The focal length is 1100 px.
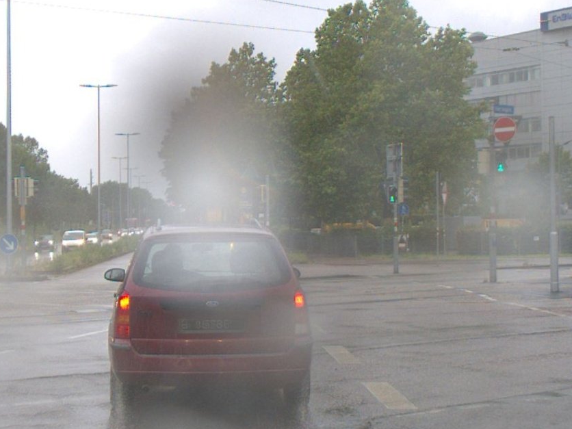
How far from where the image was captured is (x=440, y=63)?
69.1 m

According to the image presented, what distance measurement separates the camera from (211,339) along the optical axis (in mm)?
8123

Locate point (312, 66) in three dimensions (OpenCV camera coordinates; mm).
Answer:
(1682, -9292, 73419)

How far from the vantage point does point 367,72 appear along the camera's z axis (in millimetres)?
71291

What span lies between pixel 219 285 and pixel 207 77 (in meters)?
67.3

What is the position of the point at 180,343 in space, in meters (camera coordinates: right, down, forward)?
(-0.78, 0.91, 8.13)

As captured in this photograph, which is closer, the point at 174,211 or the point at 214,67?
the point at 174,211

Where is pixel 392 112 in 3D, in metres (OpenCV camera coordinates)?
(6.49, -5.95, 68.84)

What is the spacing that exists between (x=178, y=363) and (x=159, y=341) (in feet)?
0.76

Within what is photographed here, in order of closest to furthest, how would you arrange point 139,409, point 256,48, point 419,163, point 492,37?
point 139,409 → point 492,37 → point 419,163 → point 256,48

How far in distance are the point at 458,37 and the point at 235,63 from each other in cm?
1477

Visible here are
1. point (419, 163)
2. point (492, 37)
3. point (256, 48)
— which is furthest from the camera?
point (256, 48)

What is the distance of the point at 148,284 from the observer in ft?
26.9

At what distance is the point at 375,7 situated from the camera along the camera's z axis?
7285 centimetres

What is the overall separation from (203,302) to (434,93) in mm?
60677

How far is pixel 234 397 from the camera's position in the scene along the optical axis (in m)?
8.14

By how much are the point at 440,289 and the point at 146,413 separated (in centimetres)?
1710

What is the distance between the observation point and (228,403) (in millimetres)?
9423

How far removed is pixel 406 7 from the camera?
239ft

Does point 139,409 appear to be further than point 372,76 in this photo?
No

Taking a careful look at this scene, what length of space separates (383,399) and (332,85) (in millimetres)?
64999

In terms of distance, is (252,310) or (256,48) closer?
(252,310)

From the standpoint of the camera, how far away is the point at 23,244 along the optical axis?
107 ft
